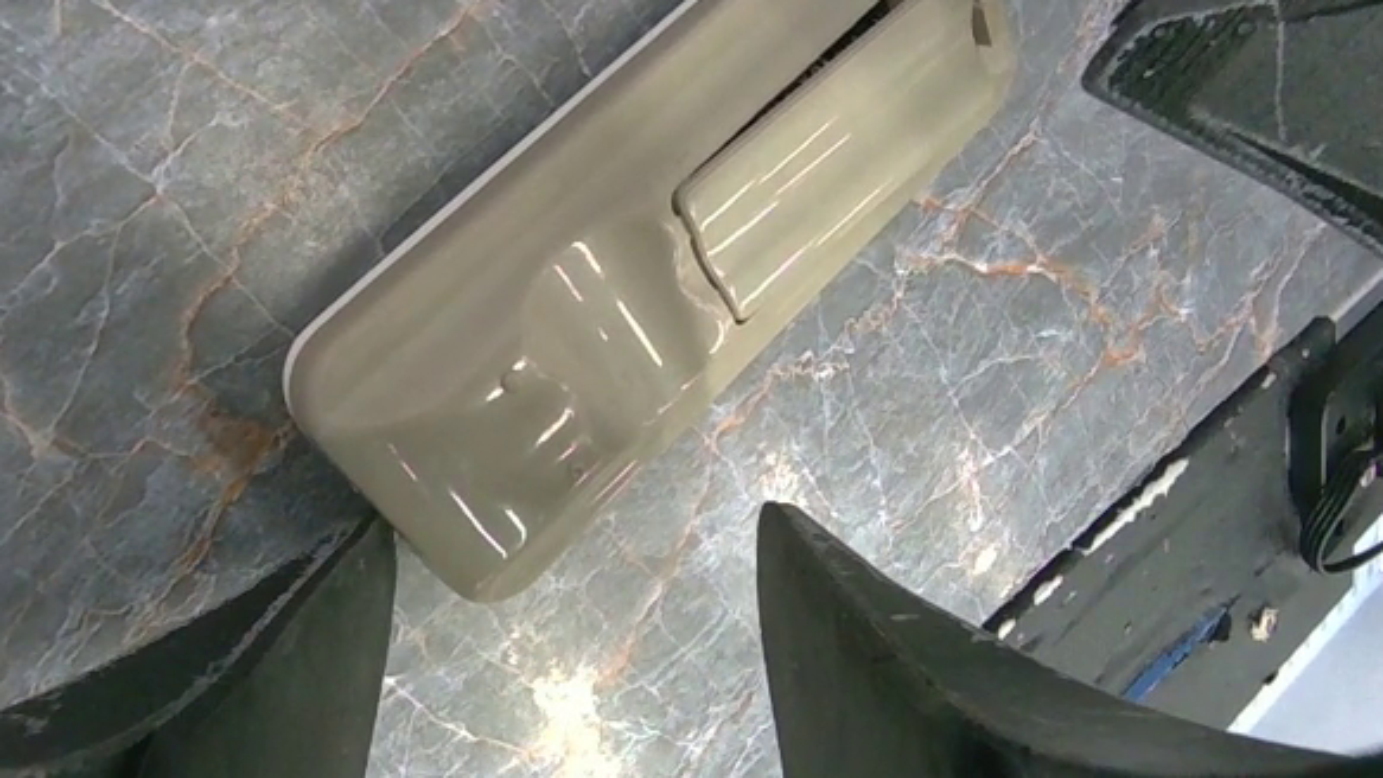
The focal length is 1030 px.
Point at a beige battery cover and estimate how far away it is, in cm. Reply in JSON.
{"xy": [532, 345], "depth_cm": 13.4}
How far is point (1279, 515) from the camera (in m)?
0.314
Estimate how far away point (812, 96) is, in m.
0.146
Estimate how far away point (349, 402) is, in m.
0.126
